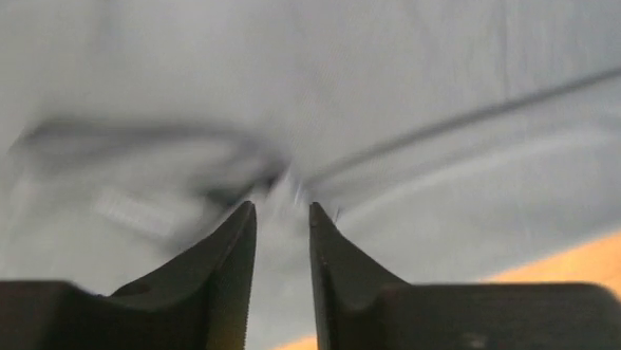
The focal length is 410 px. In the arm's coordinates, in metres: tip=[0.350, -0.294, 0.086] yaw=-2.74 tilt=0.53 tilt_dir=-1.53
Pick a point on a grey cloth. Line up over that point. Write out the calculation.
Grey cloth: at (347, 32)
Going straight down, the gripper lands at: (257, 147)
Error right in the image ≈ 0.044 m
Error up in the image ≈ 0.056 m
Image right, in the arm's axes = (cos(yaw), sin(yaw)) = (cos(-2.74), sin(-2.74)) = (-0.920, -0.391)
Image up, in the arm's axes = (-sin(yaw), cos(yaw)) = (0.391, -0.920)
Move = error right × image right + error up × image up = 0.044 × (-0.920, -0.391) + 0.056 × (0.391, -0.920) = (-0.019, -0.069) m
Target = tip + move = (0.350, -0.294) + (-0.019, -0.069) = (0.331, -0.363) m
Distance to move = √((-0.019)² + (-0.069)²) = 0.072 m
Lined up already (within 0.02 m)? 0.072 ≥ 0.02, so no
